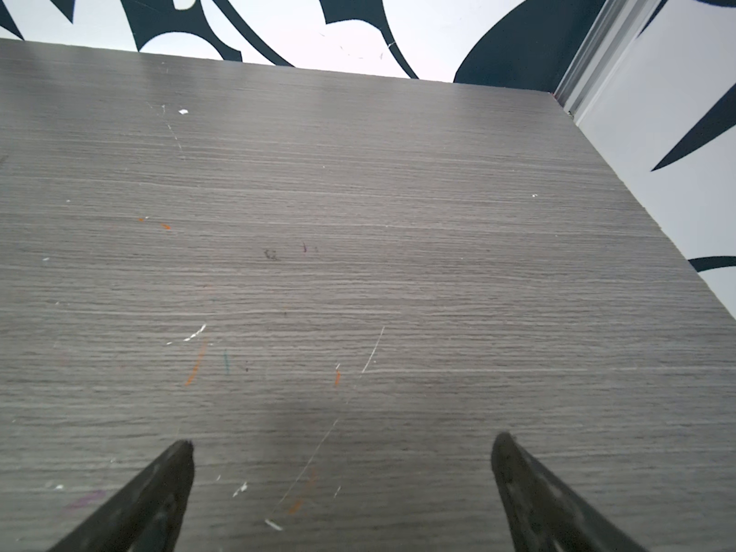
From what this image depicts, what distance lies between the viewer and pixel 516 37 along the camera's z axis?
0.384 metres

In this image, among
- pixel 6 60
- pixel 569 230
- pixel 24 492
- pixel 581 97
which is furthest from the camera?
pixel 581 97

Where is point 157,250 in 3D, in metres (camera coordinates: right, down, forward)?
(-0.129, -0.014, 0.180)

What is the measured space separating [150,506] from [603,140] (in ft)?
1.675

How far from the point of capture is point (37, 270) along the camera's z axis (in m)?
0.160

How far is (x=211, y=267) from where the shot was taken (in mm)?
179

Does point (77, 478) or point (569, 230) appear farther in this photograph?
point (569, 230)

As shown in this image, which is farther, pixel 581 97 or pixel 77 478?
pixel 581 97

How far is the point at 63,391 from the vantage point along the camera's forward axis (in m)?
0.130

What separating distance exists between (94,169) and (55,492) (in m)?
0.199

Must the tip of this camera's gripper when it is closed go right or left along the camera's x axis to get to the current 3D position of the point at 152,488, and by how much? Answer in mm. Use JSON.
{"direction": "left", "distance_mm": 44}

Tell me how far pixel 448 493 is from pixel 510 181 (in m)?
0.235

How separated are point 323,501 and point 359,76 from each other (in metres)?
0.379

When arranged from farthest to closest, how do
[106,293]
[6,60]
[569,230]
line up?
1. [6,60]
2. [569,230]
3. [106,293]

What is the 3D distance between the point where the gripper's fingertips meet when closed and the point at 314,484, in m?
0.047

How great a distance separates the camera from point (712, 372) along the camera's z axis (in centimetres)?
19.1

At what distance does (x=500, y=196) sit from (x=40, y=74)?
0.435m

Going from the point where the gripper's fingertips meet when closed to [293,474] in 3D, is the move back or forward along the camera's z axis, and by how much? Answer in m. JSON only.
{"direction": "forward", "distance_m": 0.033}

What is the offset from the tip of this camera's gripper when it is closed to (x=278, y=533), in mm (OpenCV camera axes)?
(-27, 41, 22)

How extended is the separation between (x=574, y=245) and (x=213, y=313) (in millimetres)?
253

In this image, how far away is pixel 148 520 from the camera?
0.223ft

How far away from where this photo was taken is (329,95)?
321 millimetres

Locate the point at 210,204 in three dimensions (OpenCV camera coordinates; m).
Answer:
(-0.110, -0.046, 0.208)

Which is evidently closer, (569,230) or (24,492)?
(24,492)

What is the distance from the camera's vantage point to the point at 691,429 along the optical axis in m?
0.168

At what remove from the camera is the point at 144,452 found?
12.2cm

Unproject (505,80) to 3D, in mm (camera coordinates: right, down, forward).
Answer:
(179, -240, 418)
